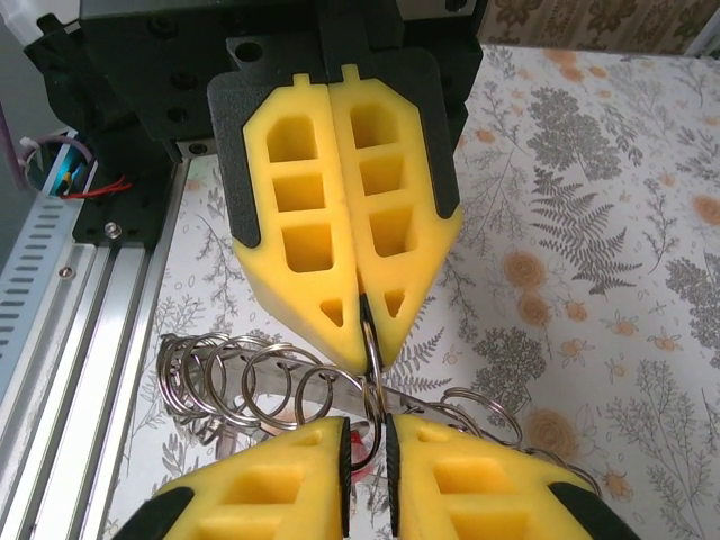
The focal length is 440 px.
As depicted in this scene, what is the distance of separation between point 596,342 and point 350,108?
35.6 cm

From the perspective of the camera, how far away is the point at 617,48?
27.04 inches

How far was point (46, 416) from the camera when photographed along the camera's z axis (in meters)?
0.310

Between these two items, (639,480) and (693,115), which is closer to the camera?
(639,480)

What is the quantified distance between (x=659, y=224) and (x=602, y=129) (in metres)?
0.140

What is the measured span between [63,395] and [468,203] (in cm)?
38.3

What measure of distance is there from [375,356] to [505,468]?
35mm

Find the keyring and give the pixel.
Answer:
[241, 377]

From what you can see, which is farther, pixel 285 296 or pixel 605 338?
pixel 605 338

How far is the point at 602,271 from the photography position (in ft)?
1.350

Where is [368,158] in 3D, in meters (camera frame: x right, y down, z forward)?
(0.001, -0.025, 0.097)

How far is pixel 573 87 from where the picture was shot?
0.557 metres

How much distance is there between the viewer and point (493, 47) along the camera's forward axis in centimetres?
58.8

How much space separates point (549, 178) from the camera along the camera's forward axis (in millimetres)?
469

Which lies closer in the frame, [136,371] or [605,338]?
[136,371]

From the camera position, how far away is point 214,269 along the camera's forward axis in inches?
14.98

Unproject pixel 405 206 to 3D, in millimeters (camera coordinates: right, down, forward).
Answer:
(9, -14, 97)

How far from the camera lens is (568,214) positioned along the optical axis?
1.460 feet
